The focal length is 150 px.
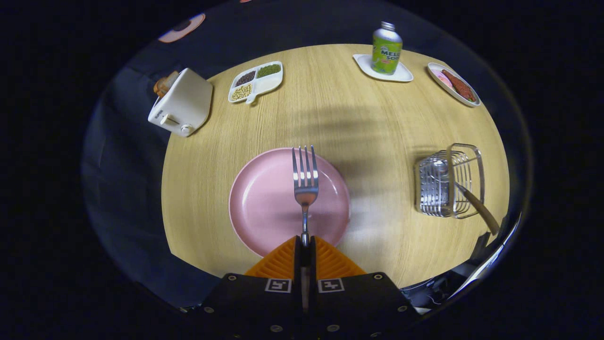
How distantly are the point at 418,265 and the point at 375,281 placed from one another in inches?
9.78

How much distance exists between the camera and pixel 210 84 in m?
0.355

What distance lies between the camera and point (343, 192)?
0.735 feet

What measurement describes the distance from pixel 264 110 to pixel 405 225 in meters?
0.381

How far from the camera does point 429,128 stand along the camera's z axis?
0.716 feet

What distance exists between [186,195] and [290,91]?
405 millimetres

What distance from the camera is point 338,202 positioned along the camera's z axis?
9.09 inches

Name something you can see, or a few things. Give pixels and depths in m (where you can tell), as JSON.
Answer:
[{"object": "white coaster", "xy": [401, 76], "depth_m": 0.241}, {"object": "brown-handled utensil", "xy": [481, 210]}, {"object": "cream toaster", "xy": [182, 104]}, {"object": "round pink plate", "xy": [264, 203], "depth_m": 0.262}, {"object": "round light wooden table", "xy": [331, 108], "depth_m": 0.272}, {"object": "chrome wire cutlery holder", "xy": [448, 182]}]

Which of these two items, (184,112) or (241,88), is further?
(241,88)

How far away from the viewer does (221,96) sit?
1.179ft

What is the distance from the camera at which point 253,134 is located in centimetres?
30.1

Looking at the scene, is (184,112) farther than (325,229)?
Yes

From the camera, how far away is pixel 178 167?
35.8 centimetres

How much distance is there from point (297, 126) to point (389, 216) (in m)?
0.246

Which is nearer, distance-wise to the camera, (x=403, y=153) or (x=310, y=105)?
(x=403, y=153)

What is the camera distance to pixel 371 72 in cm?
25.9

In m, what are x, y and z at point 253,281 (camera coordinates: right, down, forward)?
(-0.029, 0.066, 0.062)

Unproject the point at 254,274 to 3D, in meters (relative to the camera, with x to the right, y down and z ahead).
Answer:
(-0.033, 0.071, 0.075)
